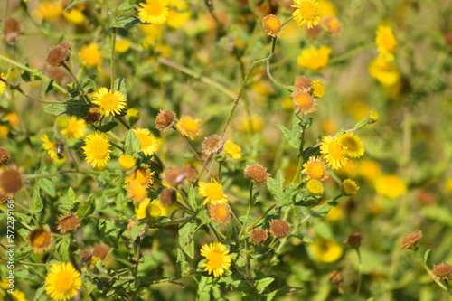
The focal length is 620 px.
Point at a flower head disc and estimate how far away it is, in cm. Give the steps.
Position in the image: (216, 258)
Opposite edges: (211, 242), (221, 276)
Apparent size = √((221 − 211)² + (276 − 242)²) = 35 px
True size ≈ 1.9 cm
Depth = focal length × true size ÷ apparent size = 620 × 1.9 ÷ 35 = 33.7 cm
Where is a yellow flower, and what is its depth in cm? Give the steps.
Position in the image: (97, 149)
Opposite edges: (96, 131), (98, 167)
Apparent size = √((98 − 96)² + (167 − 131)²) = 36 px
True size ≈ 2.0 cm
Depth = focal length × true size ÷ apparent size = 620 × 2.0 ÷ 36 = 34.4 cm
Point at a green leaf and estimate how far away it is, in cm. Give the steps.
Position in the image: (187, 238)
Opposite edges: (187, 221), (188, 256)
Apparent size = √((188 − 187)² + (256 − 221)²) = 35 px
True size ≈ 1.9 cm
Depth = focal length × true size ÷ apparent size = 620 × 1.9 ÷ 35 = 33.7 cm
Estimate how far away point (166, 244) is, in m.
0.458
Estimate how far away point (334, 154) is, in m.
0.349
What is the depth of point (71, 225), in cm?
33.3
